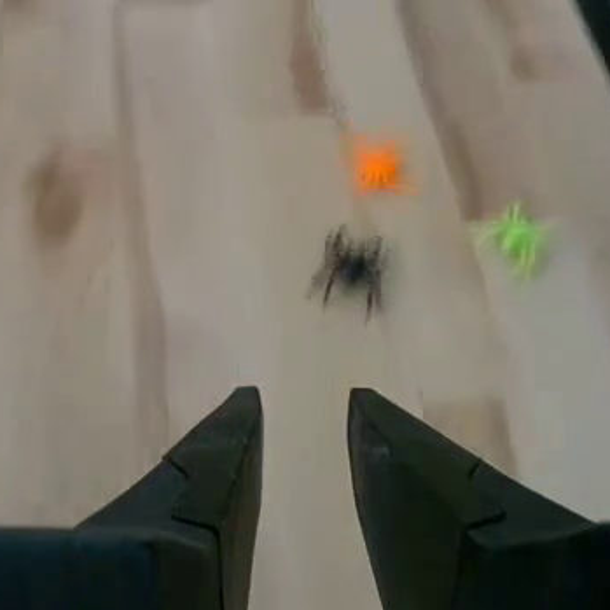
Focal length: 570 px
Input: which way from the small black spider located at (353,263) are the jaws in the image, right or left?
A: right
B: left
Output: B
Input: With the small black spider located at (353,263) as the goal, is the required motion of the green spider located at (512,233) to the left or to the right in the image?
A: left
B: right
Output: A
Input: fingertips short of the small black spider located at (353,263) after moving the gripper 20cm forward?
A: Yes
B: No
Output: B
